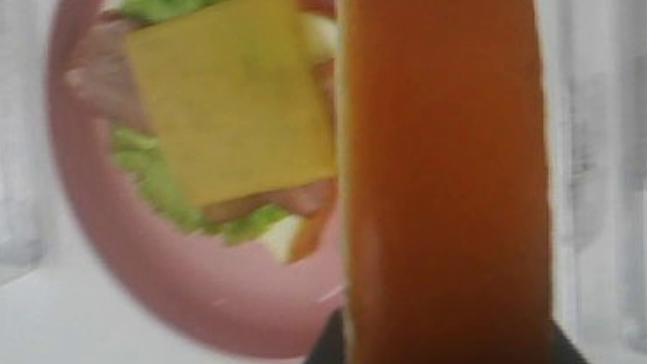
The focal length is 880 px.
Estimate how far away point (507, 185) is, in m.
0.08
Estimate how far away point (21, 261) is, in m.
0.47
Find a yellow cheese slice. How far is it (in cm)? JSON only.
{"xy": [234, 101], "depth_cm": 35.4}
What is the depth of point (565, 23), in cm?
33.0
